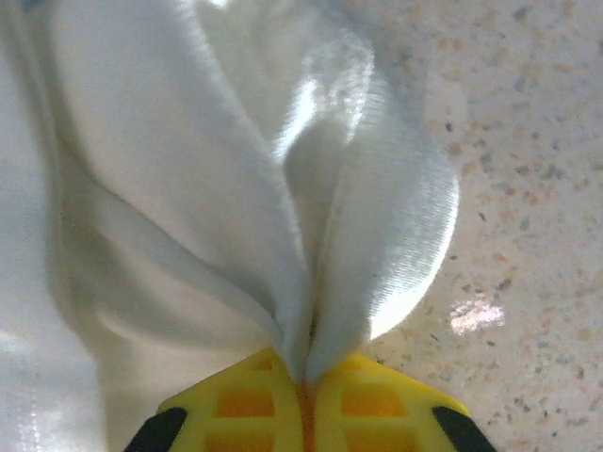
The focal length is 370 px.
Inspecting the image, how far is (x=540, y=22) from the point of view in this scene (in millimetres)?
64

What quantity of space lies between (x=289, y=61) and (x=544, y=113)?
4.9 centimetres

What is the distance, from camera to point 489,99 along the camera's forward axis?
0.070 m

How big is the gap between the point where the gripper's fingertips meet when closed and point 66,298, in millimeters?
64

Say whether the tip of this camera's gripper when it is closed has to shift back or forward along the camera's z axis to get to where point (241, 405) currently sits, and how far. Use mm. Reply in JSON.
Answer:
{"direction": "back", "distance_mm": 21}

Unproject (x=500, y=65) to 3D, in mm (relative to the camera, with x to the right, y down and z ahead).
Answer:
(37, -30, 67)

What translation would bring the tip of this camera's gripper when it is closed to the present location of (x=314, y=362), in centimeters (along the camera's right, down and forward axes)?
(0.1, -0.6, -1.3)

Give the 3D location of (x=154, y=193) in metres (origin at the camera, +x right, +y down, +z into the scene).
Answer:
(-0.033, -0.008, 0.082)

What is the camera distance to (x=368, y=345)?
0.298 ft

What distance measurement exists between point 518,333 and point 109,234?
0.325 feet

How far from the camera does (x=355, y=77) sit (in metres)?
0.070

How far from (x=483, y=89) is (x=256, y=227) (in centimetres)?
5.3

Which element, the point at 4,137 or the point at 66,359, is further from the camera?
the point at 66,359

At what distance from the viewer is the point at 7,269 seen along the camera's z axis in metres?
0.092

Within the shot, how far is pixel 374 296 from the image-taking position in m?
0.083

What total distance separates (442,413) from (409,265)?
0.030 m

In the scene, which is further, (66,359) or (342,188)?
(66,359)

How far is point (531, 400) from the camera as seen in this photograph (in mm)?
92

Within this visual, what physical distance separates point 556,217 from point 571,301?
0.069 feet

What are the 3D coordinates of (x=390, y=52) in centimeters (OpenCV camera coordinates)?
(1.6, -3.3, 6.9)

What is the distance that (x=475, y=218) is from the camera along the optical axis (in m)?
0.078

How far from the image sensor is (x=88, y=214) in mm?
86

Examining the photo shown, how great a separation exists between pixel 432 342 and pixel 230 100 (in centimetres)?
7.2

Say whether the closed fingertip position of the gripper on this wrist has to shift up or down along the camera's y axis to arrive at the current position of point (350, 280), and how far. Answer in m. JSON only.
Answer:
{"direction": "up", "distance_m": 0.023}
